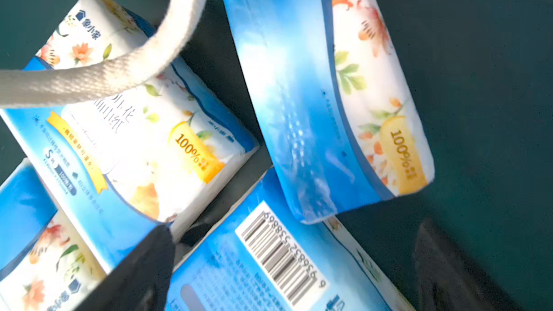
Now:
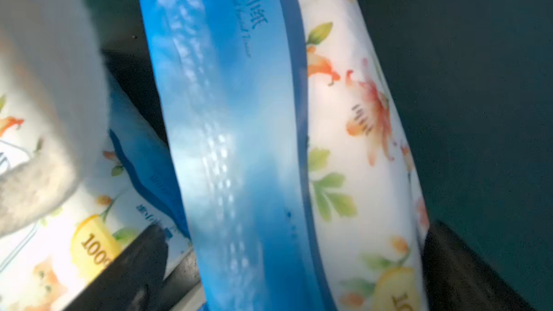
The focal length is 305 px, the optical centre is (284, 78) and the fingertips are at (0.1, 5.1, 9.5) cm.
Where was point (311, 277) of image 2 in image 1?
[340, 126]
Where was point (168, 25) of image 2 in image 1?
out of view
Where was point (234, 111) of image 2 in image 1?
[285, 32]
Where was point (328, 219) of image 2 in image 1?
[349, 93]
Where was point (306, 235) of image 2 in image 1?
[335, 103]
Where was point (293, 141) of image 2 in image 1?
[324, 48]
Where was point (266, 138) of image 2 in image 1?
[306, 48]
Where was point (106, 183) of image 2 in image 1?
[186, 104]
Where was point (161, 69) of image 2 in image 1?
[234, 10]
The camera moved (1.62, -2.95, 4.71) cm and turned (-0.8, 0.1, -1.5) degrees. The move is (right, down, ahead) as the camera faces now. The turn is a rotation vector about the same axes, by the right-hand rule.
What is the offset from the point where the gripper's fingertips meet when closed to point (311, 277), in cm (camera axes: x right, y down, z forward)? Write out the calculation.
Same point in image 1: (340, 126)
Lens distortion: small
With the camera's turn undone = (340, 126) rotated by (0.8, -0.1, 1.5) degrees = (338, 123)
Disparity in y = 123 - 277 = -154 px
Pixels from centre = 123 - 78 = 45 px
Depth = (focal length * move down - pixels from centre * move ahead) / disparity = (305 * (-2.95) - 45 * 4.71) / (-154) = (-899.75 - 211.95) / (-154) = -1111.7 / (-154) = 7.2 cm
Right of the camera: about 0.6 cm
Down from the camera: about 4.4 cm
From the fingertips = (right, down, depth) - fingertips = (0.6, 4.4, 7.2) - (0.1, 5.1, 9.5) = (0.5, -0.7, -2.3) cm
If I closed now, would that point be between the fingertips? maybe
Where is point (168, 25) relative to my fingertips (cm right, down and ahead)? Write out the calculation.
Same point in image 1: out of view, so can't triangulate
Estimated depth: about 9.1 cm
Right of the camera = (x - centre x) * depth / focal length = (168 - 284) * 9.1 / 305 = -3.5 cm
Down from the camera = (y - centre y) * depth / focal length = (25 - 78) * 9.1 / 305 = -1.6 cm
From the fingertips = (right, down, depth) - fingertips = (-3.5, -1.6, 9.1) - (0.1, 5.1, 9.5) = (-3.6, -6.7, -0.4) cm
If I closed now, would that point be between the fingertips? no
